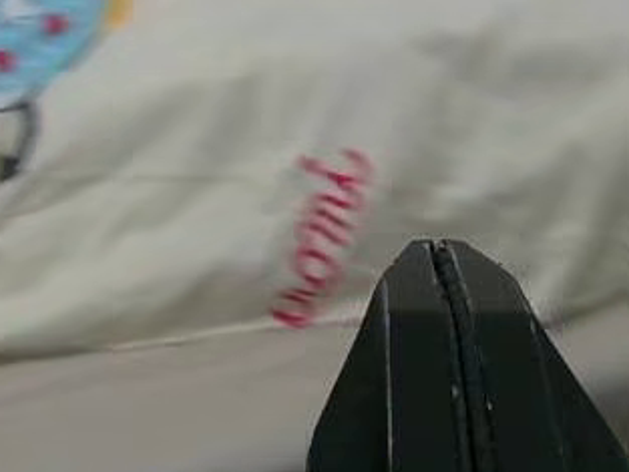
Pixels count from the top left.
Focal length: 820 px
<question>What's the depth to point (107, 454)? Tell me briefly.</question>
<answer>The distance between the lens and point (107, 454) is 40.2 centimetres.</answer>
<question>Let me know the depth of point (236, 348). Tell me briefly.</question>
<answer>Looking through the camera, point (236, 348) is about 41.9 centimetres away.</answer>
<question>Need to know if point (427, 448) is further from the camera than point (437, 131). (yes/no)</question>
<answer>No.</answer>
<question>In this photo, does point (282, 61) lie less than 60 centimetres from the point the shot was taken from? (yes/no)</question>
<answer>Yes.</answer>
